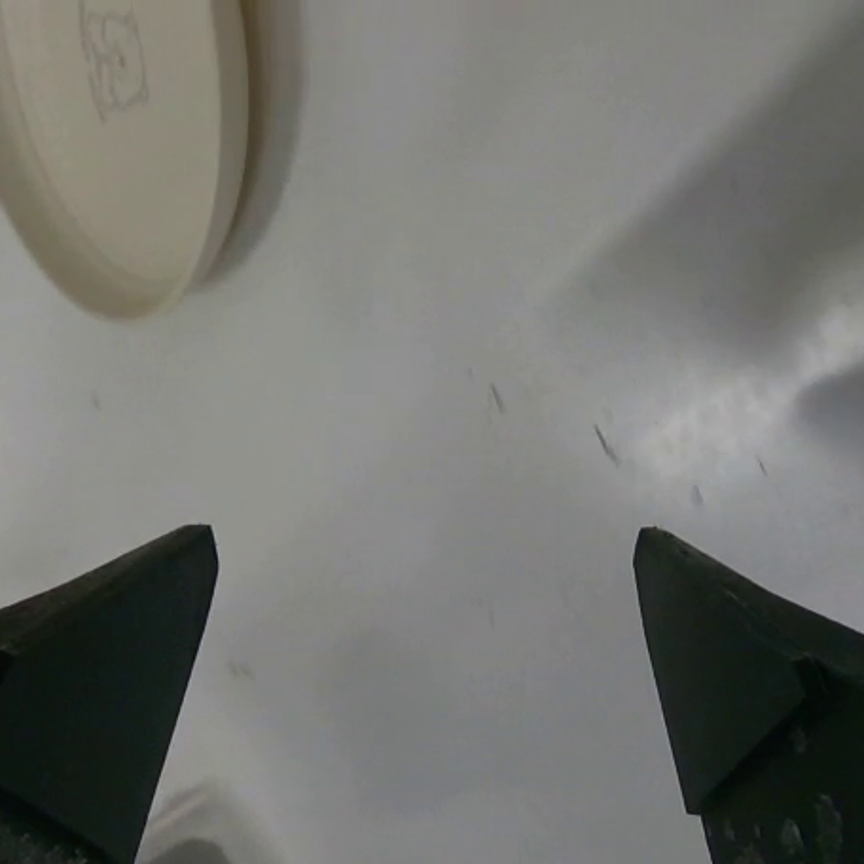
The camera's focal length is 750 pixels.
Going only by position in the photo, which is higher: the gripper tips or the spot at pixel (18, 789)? The gripper tips are higher in the photo.
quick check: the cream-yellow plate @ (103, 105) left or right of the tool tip Looks like left.
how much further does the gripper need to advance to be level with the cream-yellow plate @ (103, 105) 223 mm forward.
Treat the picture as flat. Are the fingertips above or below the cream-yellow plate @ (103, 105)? The fingertips appear below the cream-yellow plate @ (103, 105) in the picture.
